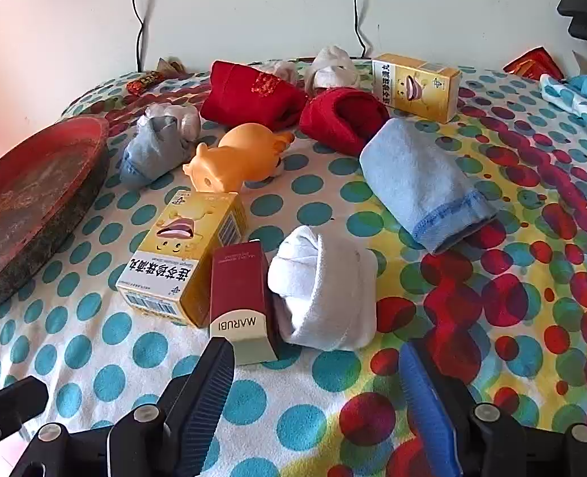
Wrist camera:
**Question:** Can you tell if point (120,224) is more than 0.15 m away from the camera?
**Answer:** Yes.

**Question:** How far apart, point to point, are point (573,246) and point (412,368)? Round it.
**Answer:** 0.18 m.

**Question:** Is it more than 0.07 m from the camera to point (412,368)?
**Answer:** Yes.

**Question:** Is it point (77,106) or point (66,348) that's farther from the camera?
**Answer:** Point (77,106).

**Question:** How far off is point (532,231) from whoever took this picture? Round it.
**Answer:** 0.20 m.

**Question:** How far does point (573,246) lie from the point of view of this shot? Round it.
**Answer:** 0.18 m.

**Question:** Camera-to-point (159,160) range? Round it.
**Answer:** 0.29 m.

